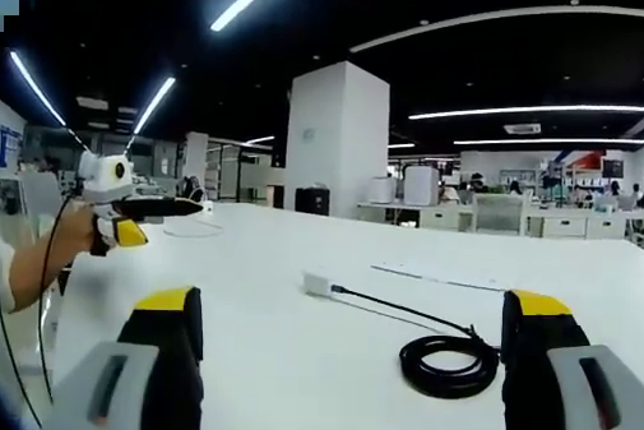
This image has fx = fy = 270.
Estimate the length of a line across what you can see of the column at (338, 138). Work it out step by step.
True size ≈ 143.1 cm
Edge pixels: (287, 135), (386, 142)
Size in the image = √((386 - 287)² + (142 - 135)²) = 99 px
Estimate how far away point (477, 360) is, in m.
0.190
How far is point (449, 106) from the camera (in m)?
4.836
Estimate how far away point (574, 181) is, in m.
4.391
